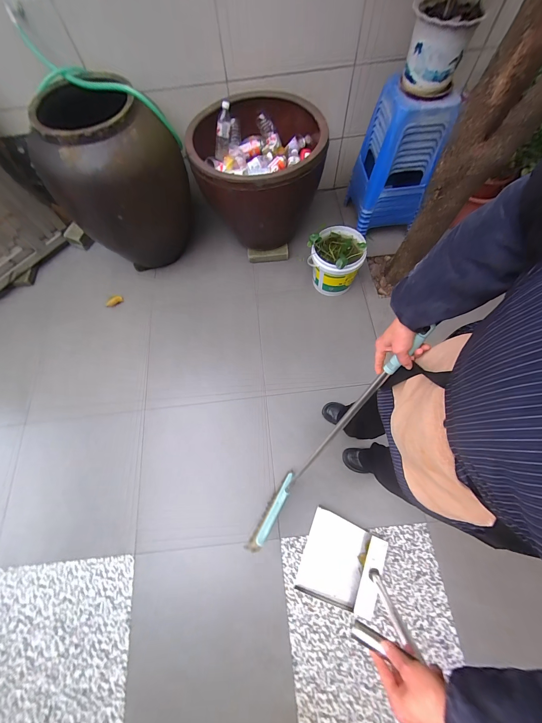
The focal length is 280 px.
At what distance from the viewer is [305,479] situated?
3.900 ft

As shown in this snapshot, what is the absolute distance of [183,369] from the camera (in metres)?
1.358

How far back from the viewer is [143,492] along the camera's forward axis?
121.1 centimetres

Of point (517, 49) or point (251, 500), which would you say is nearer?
point (517, 49)

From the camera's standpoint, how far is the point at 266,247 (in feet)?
5.152

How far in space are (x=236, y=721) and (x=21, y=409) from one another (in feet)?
4.964

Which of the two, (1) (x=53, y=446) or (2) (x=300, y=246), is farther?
(2) (x=300, y=246)

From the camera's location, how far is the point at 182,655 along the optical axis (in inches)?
39.46

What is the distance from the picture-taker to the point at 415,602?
3.290ft

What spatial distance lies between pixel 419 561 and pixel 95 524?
1304 millimetres

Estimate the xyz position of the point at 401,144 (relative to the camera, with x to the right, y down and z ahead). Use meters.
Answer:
(0.571, -0.946, 1.204)

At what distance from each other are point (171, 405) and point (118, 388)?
10.69 inches

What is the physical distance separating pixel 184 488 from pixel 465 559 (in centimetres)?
113.8

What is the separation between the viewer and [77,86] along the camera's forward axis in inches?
38.84

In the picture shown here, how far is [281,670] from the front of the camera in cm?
96.0

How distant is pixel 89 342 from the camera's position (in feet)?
4.779

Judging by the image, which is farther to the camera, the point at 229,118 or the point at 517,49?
the point at 229,118

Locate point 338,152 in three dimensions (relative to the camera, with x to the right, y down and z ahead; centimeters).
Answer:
(39.2, -120.7, 159.1)

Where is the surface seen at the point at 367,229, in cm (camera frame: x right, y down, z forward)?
(53.3, -72.9, 152.1)

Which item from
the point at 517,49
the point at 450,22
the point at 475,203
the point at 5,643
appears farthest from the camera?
the point at 475,203

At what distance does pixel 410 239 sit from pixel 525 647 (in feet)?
5.120

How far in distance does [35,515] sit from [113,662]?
63.7 centimetres

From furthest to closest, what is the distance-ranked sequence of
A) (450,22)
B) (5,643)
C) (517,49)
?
(5,643) → (450,22) → (517,49)
